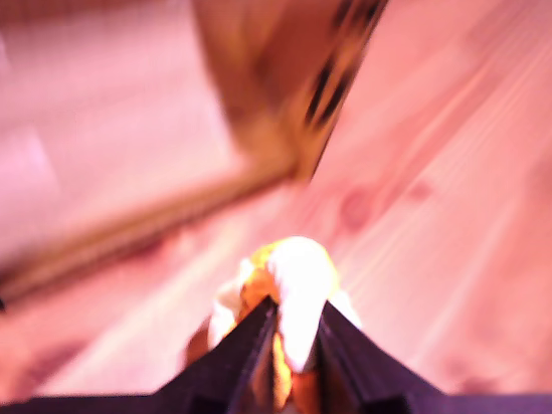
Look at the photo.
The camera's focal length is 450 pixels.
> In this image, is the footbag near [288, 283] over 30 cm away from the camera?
no
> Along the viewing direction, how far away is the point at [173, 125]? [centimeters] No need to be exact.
19 cm
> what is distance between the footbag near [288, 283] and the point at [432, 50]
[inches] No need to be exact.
11 in
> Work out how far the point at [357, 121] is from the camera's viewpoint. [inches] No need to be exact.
11 in
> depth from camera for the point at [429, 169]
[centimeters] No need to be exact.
26 cm
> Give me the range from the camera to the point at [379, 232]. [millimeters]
224 mm
